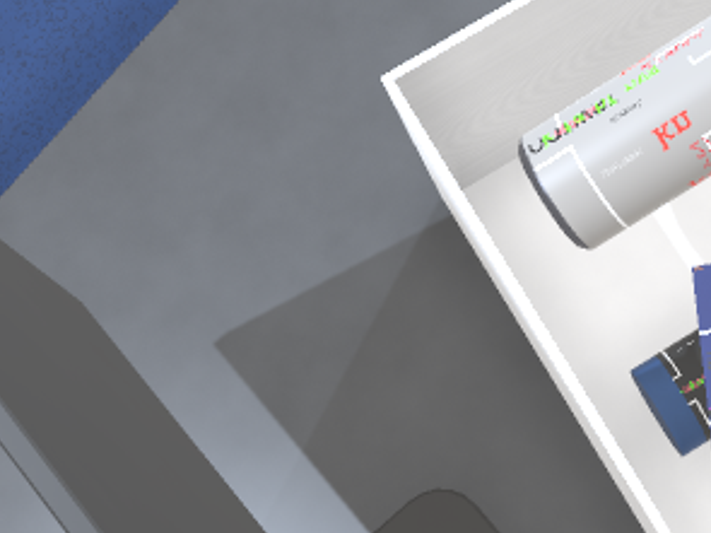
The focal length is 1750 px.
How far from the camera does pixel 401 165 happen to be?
3.354 feet

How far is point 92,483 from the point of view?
21.87 inches

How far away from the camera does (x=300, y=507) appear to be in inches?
38.34

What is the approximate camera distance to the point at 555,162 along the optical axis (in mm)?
824

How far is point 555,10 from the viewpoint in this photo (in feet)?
2.86

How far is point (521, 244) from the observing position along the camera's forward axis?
988 millimetres

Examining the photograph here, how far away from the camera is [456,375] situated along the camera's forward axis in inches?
38.45
